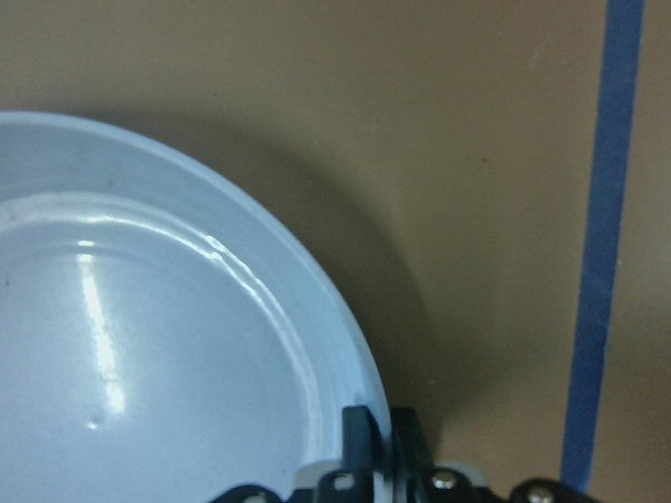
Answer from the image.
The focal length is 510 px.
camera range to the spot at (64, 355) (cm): 16.2
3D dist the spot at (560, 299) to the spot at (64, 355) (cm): 15.5
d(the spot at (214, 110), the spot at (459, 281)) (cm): 8.9
